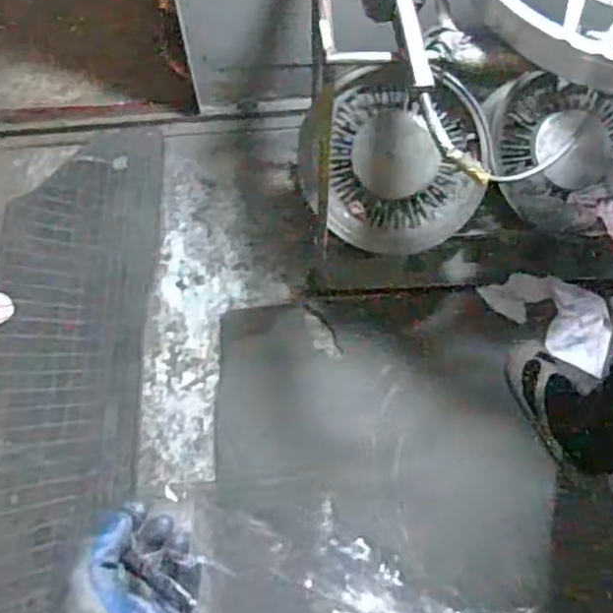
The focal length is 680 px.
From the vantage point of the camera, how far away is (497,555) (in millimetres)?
1223

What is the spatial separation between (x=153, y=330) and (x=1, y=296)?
11.94 inches

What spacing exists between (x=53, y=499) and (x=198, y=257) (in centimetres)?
49.1

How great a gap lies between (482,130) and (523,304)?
397 mm

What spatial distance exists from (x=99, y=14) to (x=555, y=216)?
139.3cm

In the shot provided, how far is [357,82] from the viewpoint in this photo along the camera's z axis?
3.997 ft

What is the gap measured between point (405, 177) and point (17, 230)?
823 millimetres

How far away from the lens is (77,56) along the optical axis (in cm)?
190.6

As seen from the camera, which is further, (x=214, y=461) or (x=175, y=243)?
(x=175, y=243)

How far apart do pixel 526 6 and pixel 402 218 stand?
1.786 ft

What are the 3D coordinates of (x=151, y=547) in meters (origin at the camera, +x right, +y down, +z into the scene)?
(-0.107, 0.160, 0.551)

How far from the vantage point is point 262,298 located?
142.5cm

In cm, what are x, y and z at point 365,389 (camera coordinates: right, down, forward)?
(11.5, 13.6, 133.4)

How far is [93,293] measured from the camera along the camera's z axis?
56.71 inches

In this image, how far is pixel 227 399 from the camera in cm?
137.4

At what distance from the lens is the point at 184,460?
1329mm

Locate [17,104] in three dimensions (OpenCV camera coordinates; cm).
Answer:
(-65.2, -46.8, 153.5)

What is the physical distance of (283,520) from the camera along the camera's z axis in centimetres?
126.5

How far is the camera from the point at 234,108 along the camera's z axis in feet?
4.938
